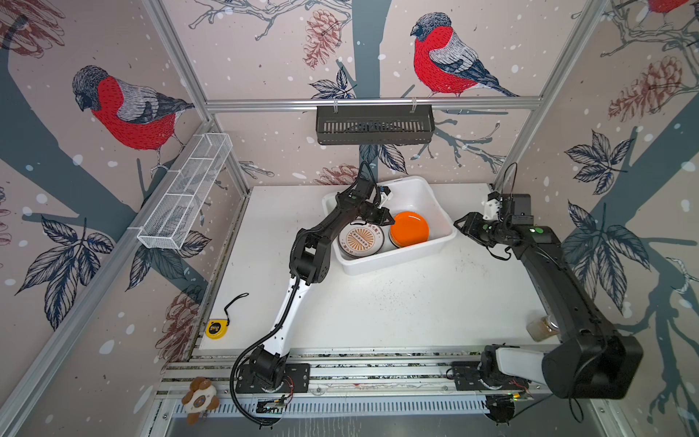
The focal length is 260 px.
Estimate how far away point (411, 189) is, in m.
1.070
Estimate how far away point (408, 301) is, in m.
0.894
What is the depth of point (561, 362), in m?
0.422
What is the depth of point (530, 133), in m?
1.025
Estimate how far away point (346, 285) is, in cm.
92.1
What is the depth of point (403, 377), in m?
0.762
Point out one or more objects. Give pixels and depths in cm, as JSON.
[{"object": "orange plate", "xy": [408, 227], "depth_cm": 102.6}, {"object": "black hanging wire basket", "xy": [342, 126], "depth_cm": 95.5}, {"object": "yellow tape measure", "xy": [215, 329], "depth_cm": 82.1}, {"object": "small glass jar", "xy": [545, 327], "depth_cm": 75.8}, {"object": "black corrugated cable conduit", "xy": [265, 338], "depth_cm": 66.0}, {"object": "white plastic bin", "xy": [417, 193], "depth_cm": 111.9}]
